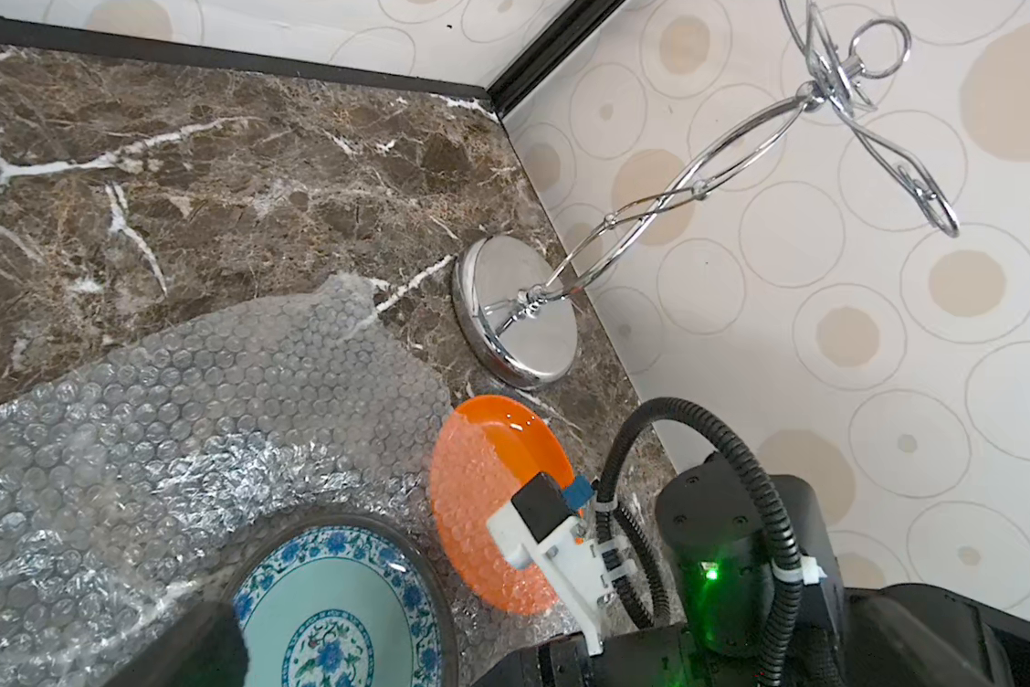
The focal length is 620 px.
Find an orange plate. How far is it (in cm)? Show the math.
Pixel: (495, 449)
Edges: (483, 598), (513, 400)
Apparent size = sqrt((513 - 483)^2 + (598 - 400)^2) = 200 px
Real size ≈ 14.4 cm
Depth = focal length * real size / apparent size = 620 * 14.4 / 200 = 44.6 cm
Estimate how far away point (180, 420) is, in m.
0.339
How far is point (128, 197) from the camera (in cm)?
37.2
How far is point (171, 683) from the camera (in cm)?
7.8
